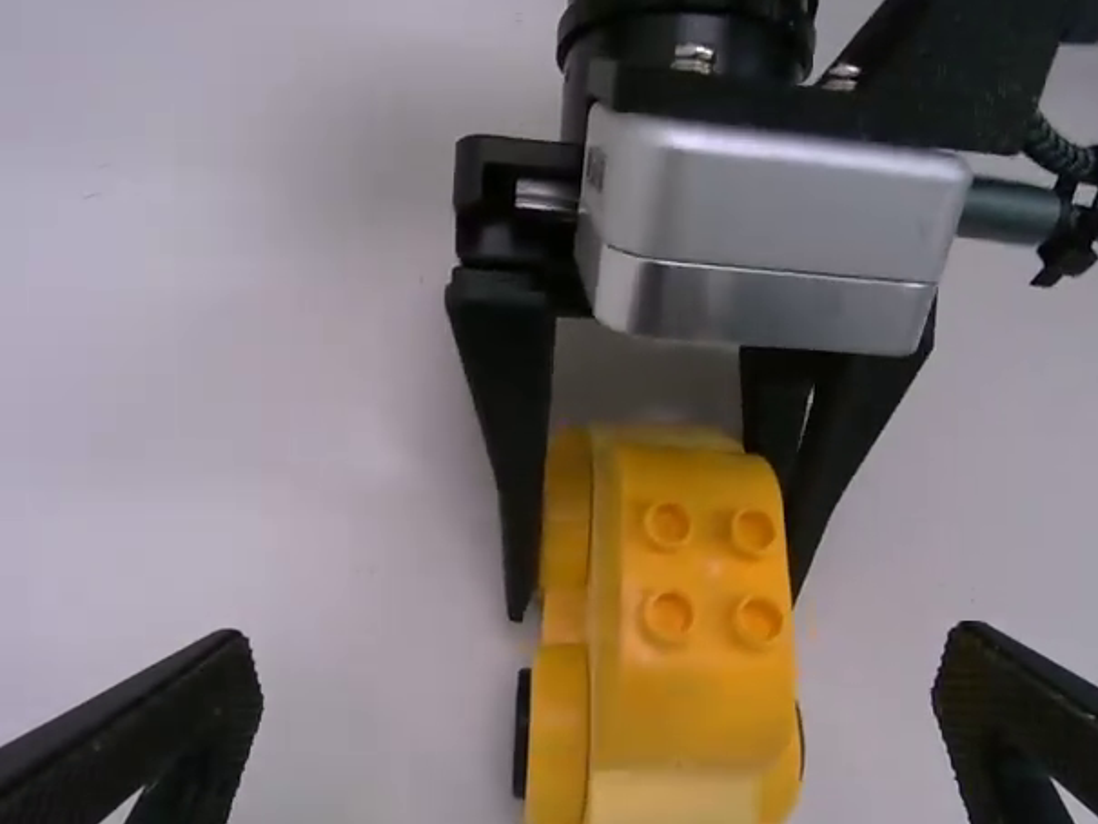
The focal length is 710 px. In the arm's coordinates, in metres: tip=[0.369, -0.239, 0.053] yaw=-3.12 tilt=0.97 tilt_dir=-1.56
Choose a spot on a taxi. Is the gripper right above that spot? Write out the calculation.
Taxi: pixel (690, 601)
Spot straight below the gripper: (594, 702)
Offset right in the picture: about 0.017 m
Offset up in the picture: about 0.016 m
Picture right, in the arm's axes = (cos(yaw), sin(yaw)) = (cos(-3.12), sin(-3.12)) = (-1.000, -0.022)
Picture up, in the arm's axes = (-sin(yaw), cos(yaw)) = (0.022, -1.000)
Move = offset right * picture right + offset up * picture up = 0.017 * (-1.000, -0.022) + 0.016 * (0.022, -1.000) = (-0.017, -0.016) m
New position = tip + move = (0.369, -0.239) + (-0.017, -0.016) = (0.352, -0.255) m
Length of the move = sqrt((-0.017)^2 + (-0.016)^2) = 0.023 m
Lined up (within 0.02 m)? 0.023 >= 0.02, so no
